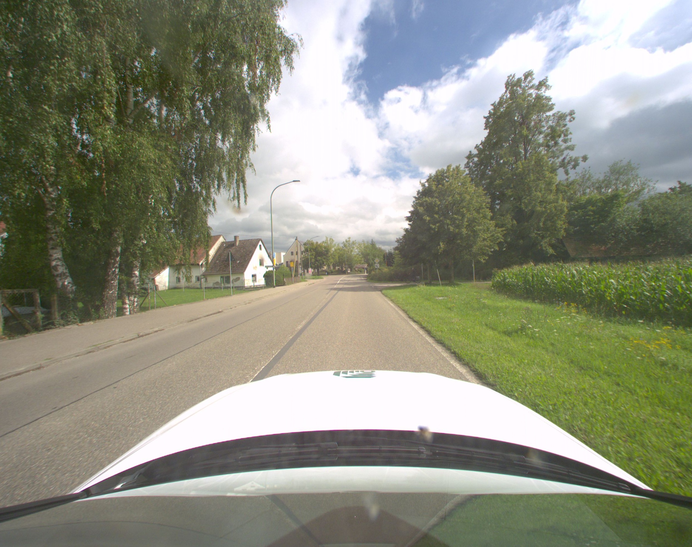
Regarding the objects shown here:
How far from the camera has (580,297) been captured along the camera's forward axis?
9.82 metres

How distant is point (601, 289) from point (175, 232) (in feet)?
57.7

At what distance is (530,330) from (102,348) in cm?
932

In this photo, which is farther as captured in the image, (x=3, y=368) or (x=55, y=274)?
(x=55, y=274)

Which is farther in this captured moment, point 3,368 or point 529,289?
point 529,289

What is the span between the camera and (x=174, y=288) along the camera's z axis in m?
39.7

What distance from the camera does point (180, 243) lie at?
38.1 feet

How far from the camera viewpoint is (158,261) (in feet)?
35.8

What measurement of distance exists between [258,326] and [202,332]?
143cm

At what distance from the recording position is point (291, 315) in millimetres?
9404

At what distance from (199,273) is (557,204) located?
146 feet

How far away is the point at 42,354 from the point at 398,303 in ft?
34.6

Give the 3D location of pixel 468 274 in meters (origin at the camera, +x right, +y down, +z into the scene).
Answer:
(14.05, 0.34, 30.84)

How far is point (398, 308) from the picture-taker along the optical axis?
10.5 metres

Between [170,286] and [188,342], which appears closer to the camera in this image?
[188,342]

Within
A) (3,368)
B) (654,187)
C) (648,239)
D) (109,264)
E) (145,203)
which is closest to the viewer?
(3,368)

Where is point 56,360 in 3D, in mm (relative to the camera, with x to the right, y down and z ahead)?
(-5438, 1611, 4777)

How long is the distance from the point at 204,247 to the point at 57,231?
7.19m

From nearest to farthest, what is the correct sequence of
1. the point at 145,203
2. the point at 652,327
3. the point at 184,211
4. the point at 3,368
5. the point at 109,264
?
the point at 3,368 < the point at 652,327 < the point at 145,203 < the point at 109,264 < the point at 184,211

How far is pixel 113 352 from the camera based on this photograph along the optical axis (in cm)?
532

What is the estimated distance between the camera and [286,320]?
8.62 m

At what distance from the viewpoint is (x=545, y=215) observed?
2339cm

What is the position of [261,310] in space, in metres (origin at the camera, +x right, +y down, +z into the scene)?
(-3.75, 1.61, 10.92)
